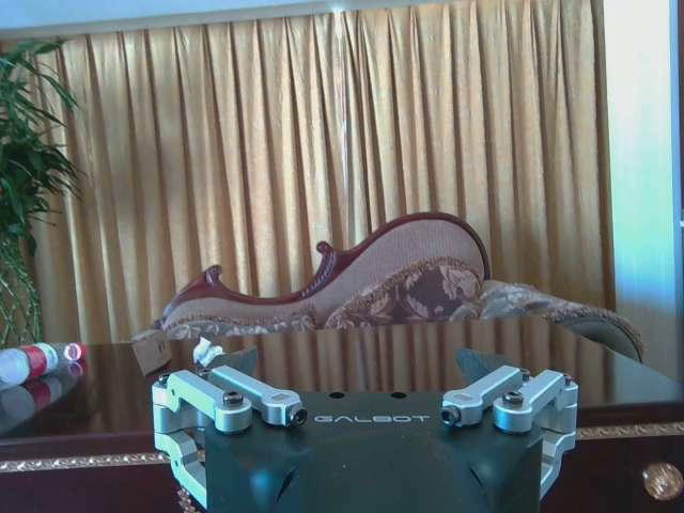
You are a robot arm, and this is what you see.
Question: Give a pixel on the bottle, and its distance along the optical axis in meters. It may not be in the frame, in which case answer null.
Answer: (36, 361), 0.7 metres

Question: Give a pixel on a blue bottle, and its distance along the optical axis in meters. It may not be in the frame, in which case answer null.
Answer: null

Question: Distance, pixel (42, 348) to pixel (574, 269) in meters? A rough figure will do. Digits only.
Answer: 2.8

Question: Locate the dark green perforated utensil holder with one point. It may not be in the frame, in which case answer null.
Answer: null

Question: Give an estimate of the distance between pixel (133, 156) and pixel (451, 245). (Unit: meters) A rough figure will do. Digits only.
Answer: 2.0

